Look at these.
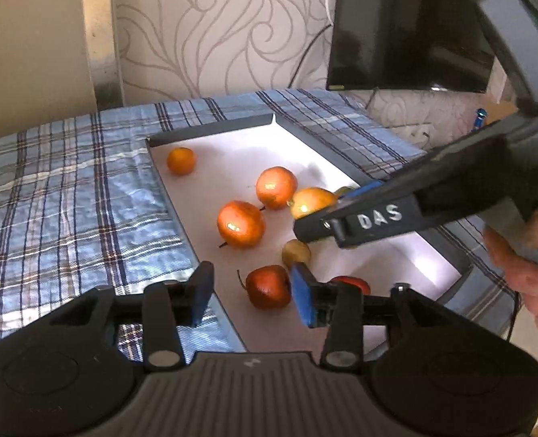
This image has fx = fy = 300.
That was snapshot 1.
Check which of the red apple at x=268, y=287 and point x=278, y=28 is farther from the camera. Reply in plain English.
Probably point x=278, y=28.
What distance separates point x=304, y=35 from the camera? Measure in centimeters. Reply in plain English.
Roughly 62.8 centimeters.
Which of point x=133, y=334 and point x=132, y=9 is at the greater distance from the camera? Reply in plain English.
Point x=132, y=9, I'd say.
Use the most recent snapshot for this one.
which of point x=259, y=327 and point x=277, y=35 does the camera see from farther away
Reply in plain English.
I'd go with point x=277, y=35.
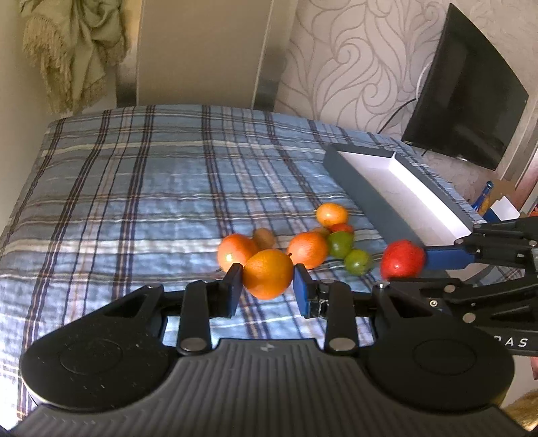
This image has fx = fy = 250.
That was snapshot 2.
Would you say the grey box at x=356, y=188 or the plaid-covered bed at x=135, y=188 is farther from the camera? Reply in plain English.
It's the grey box.
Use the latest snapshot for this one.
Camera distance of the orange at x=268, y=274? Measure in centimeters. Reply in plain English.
Roughly 14.0 centimeters.
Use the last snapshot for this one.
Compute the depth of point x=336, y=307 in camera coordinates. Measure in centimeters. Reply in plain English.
The camera is 8.3 centimeters from point x=336, y=307.
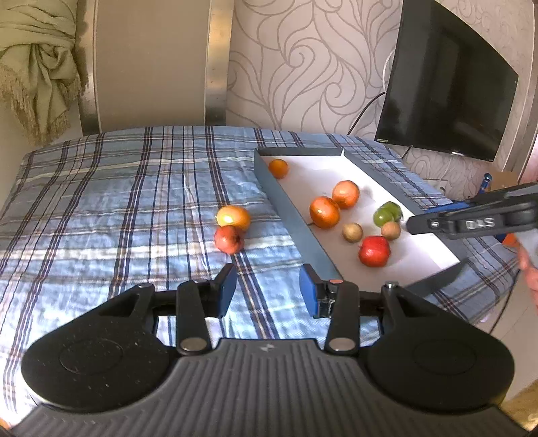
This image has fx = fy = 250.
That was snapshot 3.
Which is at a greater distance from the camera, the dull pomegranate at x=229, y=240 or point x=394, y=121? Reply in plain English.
Point x=394, y=121 lies farther out.
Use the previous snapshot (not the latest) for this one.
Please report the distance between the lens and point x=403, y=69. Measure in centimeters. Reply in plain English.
Close to 64.2 centimeters.
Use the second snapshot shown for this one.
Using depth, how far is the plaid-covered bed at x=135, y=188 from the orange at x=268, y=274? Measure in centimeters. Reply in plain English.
Straight line: 23.3 centimeters.
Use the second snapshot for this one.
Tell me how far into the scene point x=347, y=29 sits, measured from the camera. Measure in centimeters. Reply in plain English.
Roughly 53.6 centimeters.
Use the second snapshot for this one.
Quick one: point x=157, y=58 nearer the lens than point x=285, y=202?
no
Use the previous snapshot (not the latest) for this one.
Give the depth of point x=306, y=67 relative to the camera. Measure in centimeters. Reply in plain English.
That's 59.9 centimeters.
